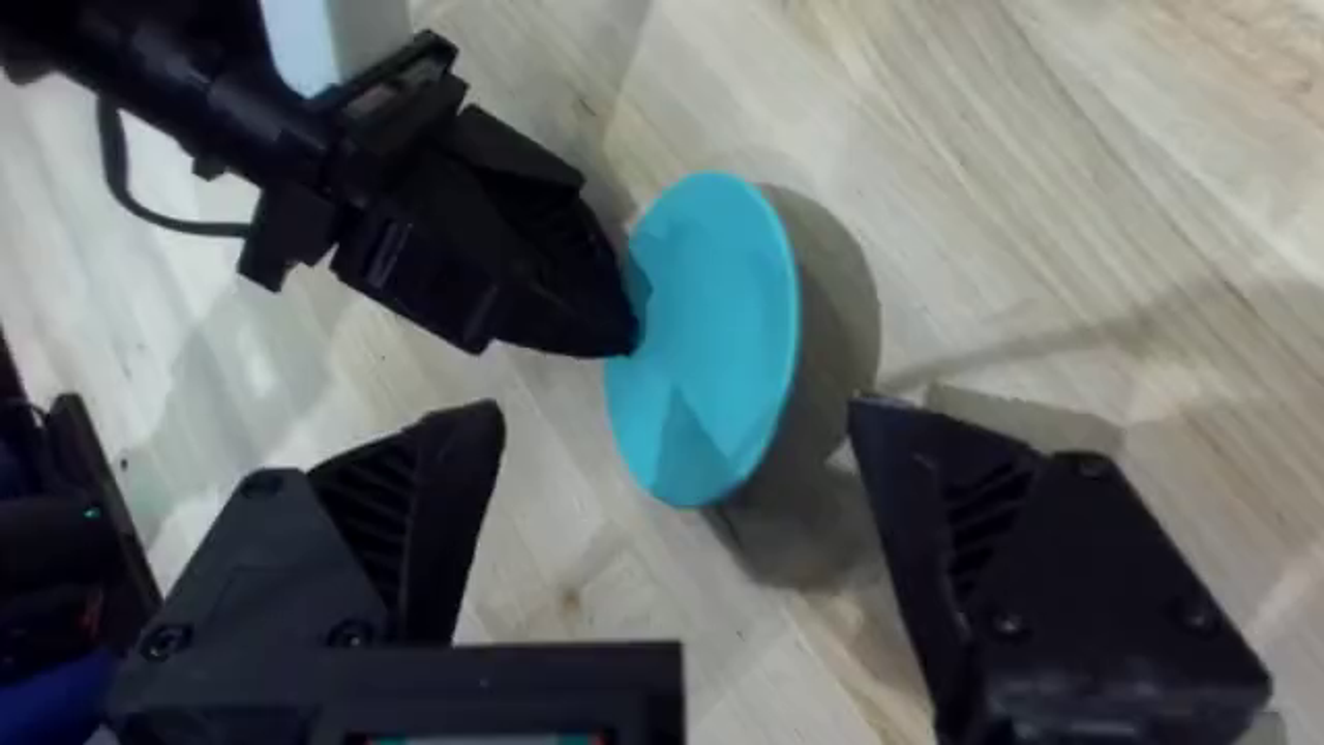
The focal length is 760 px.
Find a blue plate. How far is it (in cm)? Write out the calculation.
Pixel: (700, 385)
Edge pixels: (674, 503), (738, 178)
Size in the image = √((738 - 674)² + (503 - 178)²) = 331 px
Actual size ≈ 11.1 cm
Depth = focal length · actual size / size in the image = 760 · 11.1 / 331 = 25.5 cm
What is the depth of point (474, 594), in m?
0.35
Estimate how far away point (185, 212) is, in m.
0.47
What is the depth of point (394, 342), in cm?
37.7
